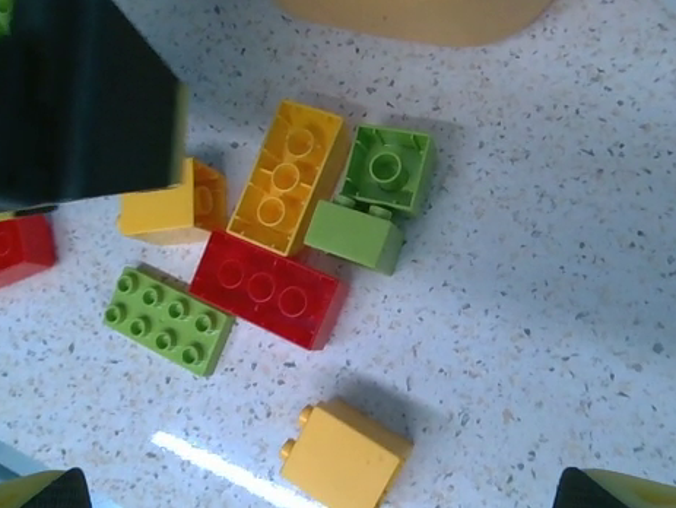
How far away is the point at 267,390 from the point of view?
25.9cm

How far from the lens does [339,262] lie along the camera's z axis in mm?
258

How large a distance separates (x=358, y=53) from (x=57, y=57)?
0.15 metres

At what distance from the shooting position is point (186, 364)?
0.26 metres

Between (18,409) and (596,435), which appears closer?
(596,435)

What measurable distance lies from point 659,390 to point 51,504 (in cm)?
21.2

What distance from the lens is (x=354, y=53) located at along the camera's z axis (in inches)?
10.69

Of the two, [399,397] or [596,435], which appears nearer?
[596,435]

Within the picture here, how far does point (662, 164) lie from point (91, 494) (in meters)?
0.30

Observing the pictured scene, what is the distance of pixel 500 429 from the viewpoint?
0.23 meters

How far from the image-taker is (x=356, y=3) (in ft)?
0.73

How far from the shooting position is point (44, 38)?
0.15 metres

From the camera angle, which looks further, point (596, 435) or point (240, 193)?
point (240, 193)

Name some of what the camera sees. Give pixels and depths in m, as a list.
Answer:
- lone yellow brick (343, 460): 0.212 m

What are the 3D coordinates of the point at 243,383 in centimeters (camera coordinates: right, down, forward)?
(-4.5, 6.0, 26.3)

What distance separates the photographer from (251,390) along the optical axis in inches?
10.28

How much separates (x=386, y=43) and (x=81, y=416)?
23.9cm

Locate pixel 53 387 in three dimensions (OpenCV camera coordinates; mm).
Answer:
(-152, 71, 294)
